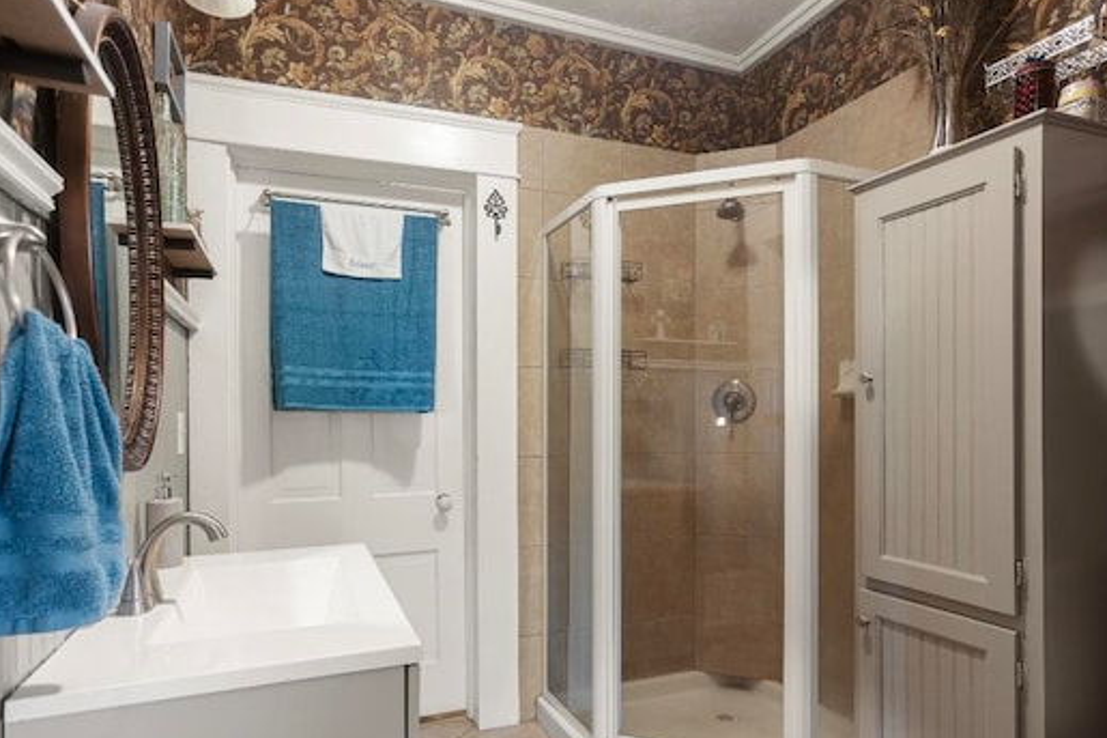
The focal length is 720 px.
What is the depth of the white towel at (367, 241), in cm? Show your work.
Edge pixels: (321, 241), (402, 241)
Actual span ≈ 26.1 cm
Span in the image = 402 - 321 = 81 px
Distance from the camera = focal length × actual span / span in the image = 720 × 26.1 / 81 = 232.0 cm
